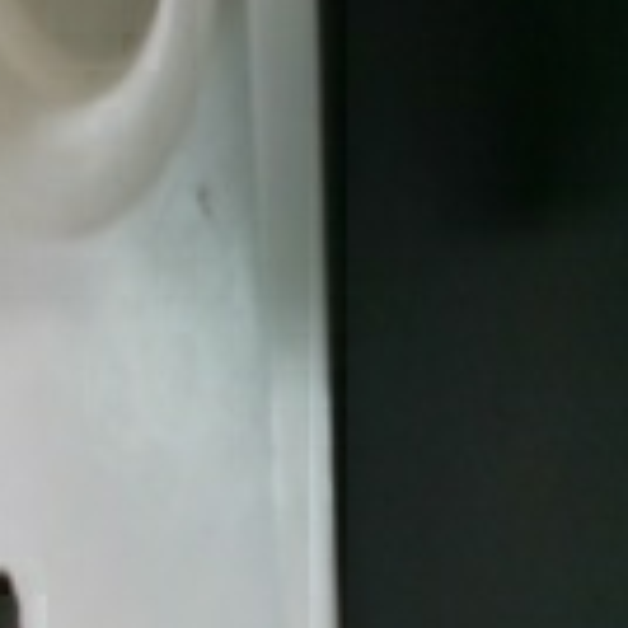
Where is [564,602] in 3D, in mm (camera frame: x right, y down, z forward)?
(42, 27, 127)

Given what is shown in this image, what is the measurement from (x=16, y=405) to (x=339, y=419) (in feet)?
0.159

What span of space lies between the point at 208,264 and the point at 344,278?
20mm

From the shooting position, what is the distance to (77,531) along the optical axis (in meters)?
0.115

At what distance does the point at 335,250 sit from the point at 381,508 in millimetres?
28

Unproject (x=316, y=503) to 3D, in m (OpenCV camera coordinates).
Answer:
(0.000, 0.015, 0.104)

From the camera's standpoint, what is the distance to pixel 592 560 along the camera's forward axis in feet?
0.411

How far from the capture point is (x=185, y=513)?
115 millimetres

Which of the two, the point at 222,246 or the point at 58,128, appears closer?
the point at 58,128

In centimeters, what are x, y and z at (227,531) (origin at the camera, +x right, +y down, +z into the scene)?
(-1.4, 1.9, 11.7)

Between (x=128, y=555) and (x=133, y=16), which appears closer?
(x=133, y=16)

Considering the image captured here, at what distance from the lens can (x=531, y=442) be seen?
0.389 feet

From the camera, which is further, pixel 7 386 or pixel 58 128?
pixel 7 386

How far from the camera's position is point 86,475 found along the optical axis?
0.113 m

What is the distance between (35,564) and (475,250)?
73 mm

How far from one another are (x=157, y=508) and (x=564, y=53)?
7.0cm

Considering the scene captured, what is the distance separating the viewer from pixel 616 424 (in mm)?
119

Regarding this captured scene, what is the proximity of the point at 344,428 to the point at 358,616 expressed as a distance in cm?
2.1

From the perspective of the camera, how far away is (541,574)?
0.126 meters

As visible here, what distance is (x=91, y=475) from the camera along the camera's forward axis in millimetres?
113

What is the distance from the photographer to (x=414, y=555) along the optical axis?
12.3 centimetres
